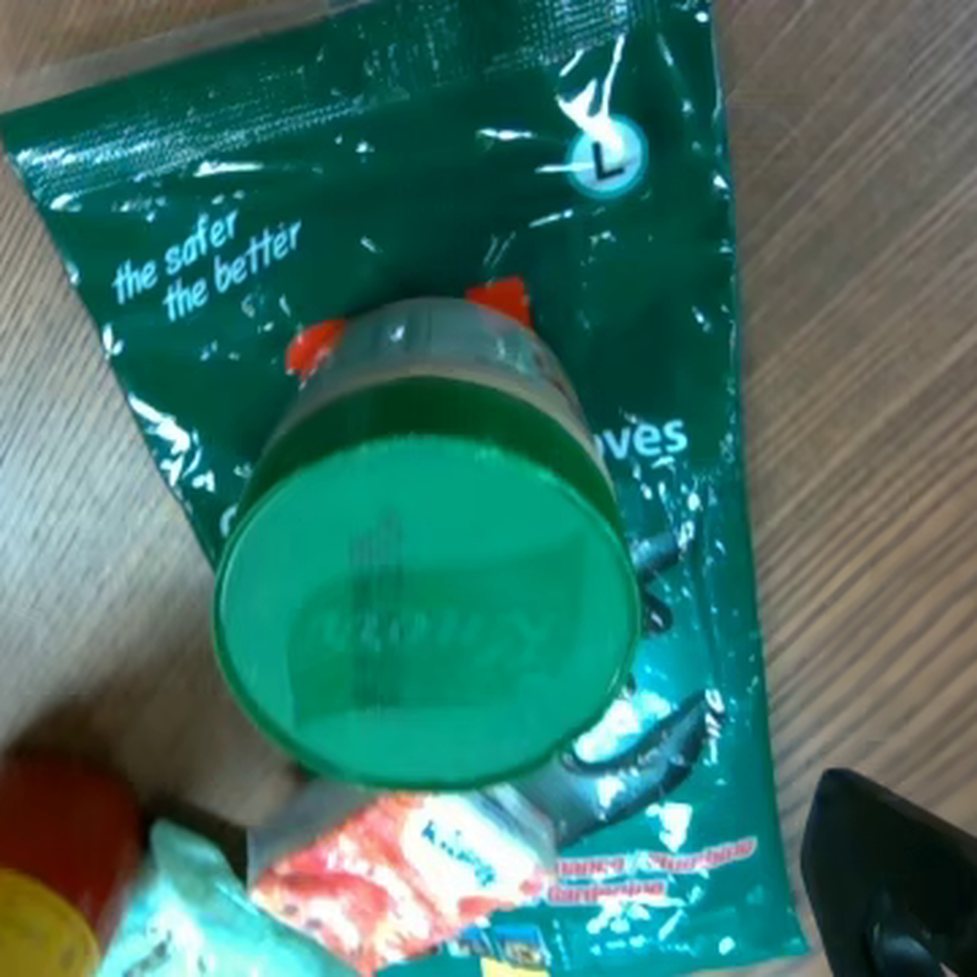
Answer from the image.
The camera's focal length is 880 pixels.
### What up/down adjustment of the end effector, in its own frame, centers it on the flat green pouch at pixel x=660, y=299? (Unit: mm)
Up by 29 mm

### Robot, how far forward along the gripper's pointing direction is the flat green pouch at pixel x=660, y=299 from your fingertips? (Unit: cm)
11.7 cm

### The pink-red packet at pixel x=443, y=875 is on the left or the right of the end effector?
Right

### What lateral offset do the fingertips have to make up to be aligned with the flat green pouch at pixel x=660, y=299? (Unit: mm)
Right by 60 mm

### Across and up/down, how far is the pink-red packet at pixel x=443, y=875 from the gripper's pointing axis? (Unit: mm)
Right by 16 mm, down by 119 mm

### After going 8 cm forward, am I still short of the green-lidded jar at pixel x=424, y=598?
No

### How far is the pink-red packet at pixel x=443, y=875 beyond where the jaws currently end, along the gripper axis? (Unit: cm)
9.7 cm

